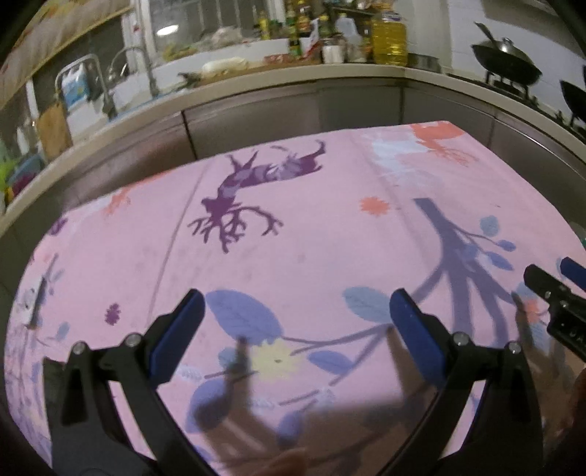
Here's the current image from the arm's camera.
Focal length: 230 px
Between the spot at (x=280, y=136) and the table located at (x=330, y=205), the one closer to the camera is the table located at (x=330, y=205).
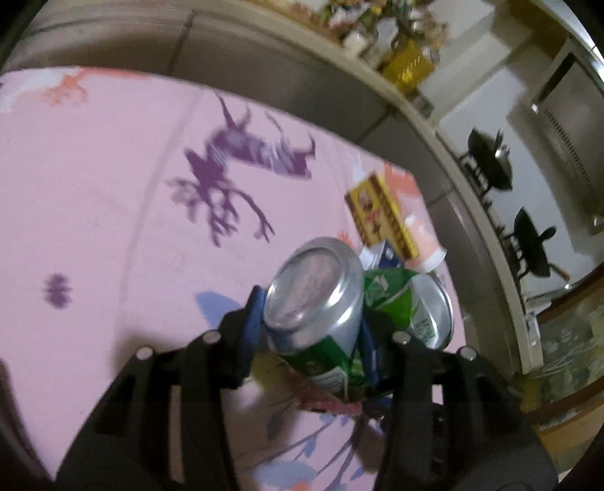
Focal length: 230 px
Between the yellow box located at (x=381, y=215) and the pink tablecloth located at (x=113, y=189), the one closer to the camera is the pink tablecloth.
